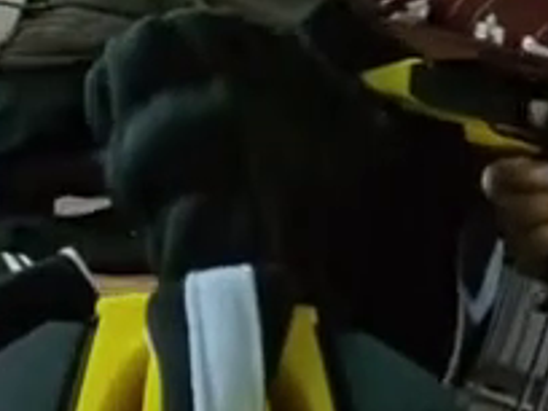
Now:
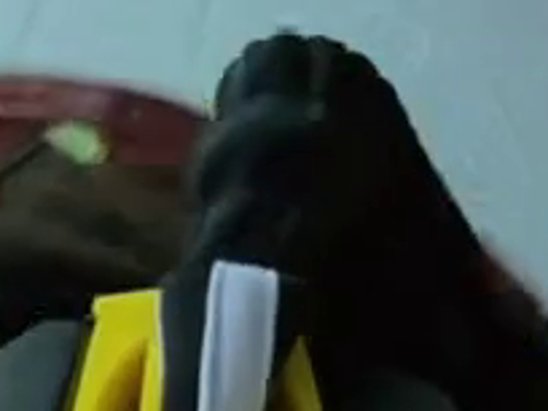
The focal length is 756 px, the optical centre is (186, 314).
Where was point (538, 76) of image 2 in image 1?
out of view
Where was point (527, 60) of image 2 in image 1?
out of view
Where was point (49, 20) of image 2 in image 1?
out of view
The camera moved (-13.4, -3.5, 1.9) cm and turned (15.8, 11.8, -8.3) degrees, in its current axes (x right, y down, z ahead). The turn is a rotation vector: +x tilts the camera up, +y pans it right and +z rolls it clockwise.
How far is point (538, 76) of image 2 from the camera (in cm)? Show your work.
Same point in image 1: out of view, so can't triangulate
Estimated depth ≈ 187.0 cm
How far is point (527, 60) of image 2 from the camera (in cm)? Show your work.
Same point in image 1: out of view, so can't triangulate
Estimated depth ≈ 187.7 cm
